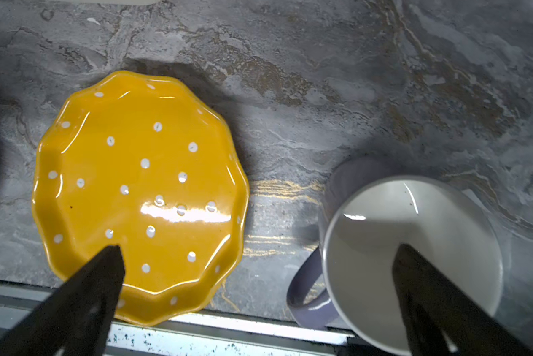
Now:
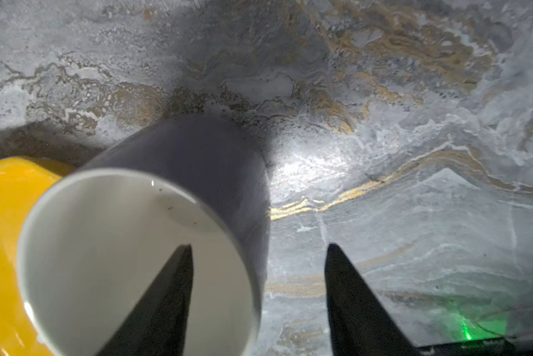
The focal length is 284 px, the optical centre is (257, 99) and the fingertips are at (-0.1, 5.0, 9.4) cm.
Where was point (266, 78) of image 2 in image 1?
[358, 85]
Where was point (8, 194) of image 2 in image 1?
[140, 105]
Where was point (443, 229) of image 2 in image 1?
[459, 238]
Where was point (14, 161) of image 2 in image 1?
[172, 81]
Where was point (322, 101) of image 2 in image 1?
[392, 113]
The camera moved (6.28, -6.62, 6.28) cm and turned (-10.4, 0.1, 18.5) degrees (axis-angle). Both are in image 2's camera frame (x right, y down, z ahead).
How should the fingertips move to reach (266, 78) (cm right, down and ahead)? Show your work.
Match in image 1: (358, 85)
Lens distortion: small
Corrected for the turn = (358, 85) rotated by (10.4, -0.1, -18.5) degrees = (343, 0)
Disparity in y = 0 - 78 = -78 px
Pixels from centre = 0 - 99 = -99 px
Depth = (focal length · move down - pixels from centre · move ahead) / disparity = (284 · (-6.62) - (-99) · 6.28) / (-78) = (-1880.08 - (-621.72)) / (-78) = -1258.36 / (-78) = 16.1 cm
Right of the camera = (x - centre x) · depth / focal length = (266 - 257) · 16.1 / 284 = 0.5 cm
Down from the camera = (y - centre y) · depth / focal length = (78 - 99) · 16.1 / 284 = -1.2 cm
Offset = (right, down, depth) - fingertips = (0.5, -1.2, 16.1) - (-0.1, 5.0, 9.4) = (0.6, -6.2, 6.7) cm
Between the fingers? no
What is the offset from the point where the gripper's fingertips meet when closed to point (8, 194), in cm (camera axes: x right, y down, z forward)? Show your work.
Match in image 1: (140, 105)
Lens distortion: small
Corrected for the turn = (140, 105) rotated by (10.4, -0.1, -18.5) degrees = (139, 91)
Disparity in x = 139 - 8 = 131 px
Pixels from centre = 139 - 257 = -118 px
Depth = (focal length · move right - pixels from centre · move ahead) / disparity = (284 · 6.28 - (-118) · 6.28) / 131 = (1783.52 - (-741.04)) / 131 = 2524.56 / 131 = 19.3 cm
Right of the camera ≈ -16.9 cm
Down from the camera ≈ 6.0 cm
Offset = (right, down, depth) - fingertips = (-16.9, 6.0, 19.3) - (-0.1, 5.0, 9.4) = (-16.8, 1.0, 9.9) cm
Between the fingers? no
